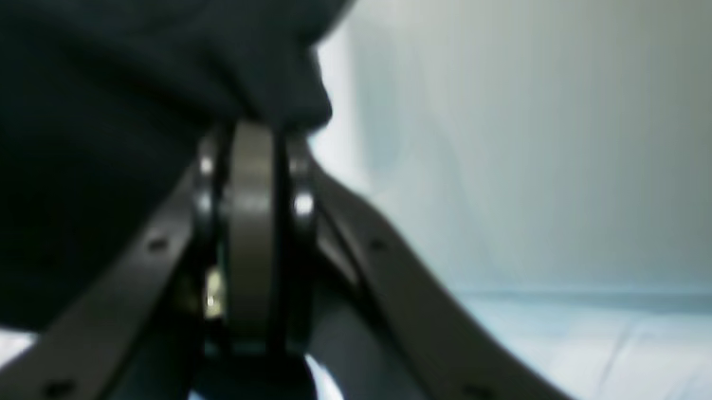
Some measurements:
Need the closer of the surface at (535,342) and the surface at (60,385) to the camera.
a: the surface at (535,342)
b: the surface at (60,385)
Answer: b
Need depth of the surface at (46,362) from the camera.
a: 28 mm
b: 109 mm
c: 56 mm
Answer: c
How far away from the viewer does the surface at (470,359) sit?
a: 110 mm
b: 38 mm
c: 65 mm
d: 23 mm
Answer: c
Measured from the camera, is the surface at (176,252) farther than the surface at (444,199)?
a: Yes
b: No
Answer: b
Compute the depth of the surface at (439,347) in camera coordinates.
a: 45 mm
b: 66 mm
c: 97 mm
d: 143 mm
Answer: b
So how far is the surface at (470,359) from the surface at (46,362)?
a: 50 mm
b: 98 mm
Answer: a
